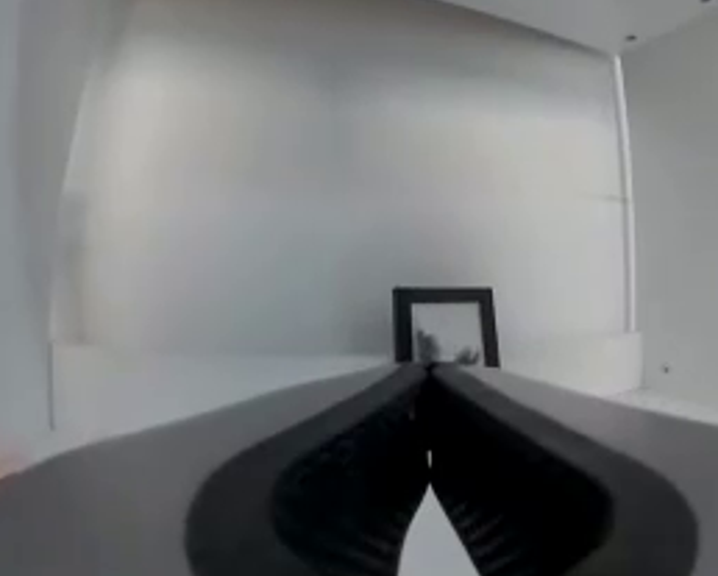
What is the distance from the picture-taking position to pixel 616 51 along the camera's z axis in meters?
0.49

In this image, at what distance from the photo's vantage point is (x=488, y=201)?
50.4cm

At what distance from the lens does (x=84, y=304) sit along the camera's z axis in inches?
16.87

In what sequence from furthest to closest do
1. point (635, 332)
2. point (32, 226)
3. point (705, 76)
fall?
point (635, 332)
point (705, 76)
point (32, 226)

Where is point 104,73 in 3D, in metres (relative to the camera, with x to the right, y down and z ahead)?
(-0.301, -0.224, 0.407)

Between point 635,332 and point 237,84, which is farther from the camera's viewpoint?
point 635,332

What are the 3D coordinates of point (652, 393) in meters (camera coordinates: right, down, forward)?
(0.387, 0.165, 0.505)

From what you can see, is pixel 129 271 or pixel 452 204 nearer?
pixel 129 271

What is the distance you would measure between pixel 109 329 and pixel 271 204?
22.0cm

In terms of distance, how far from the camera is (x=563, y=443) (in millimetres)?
71

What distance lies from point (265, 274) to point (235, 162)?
0.13m

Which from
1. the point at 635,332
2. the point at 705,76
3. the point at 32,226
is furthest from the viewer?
the point at 635,332

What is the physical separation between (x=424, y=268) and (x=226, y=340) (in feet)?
0.77

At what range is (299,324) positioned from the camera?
0.47 m

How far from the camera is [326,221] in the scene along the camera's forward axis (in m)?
0.47

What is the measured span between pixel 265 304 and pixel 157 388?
0.14 m

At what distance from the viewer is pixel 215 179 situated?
1.455 ft

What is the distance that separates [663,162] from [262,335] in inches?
21.89

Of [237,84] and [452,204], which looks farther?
[452,204]

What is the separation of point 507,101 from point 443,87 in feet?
0.32

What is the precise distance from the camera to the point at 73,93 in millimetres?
310

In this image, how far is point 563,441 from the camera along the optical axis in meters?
0.07

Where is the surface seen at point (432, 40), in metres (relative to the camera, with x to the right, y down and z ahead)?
(0.092, -0.319, 0.473)
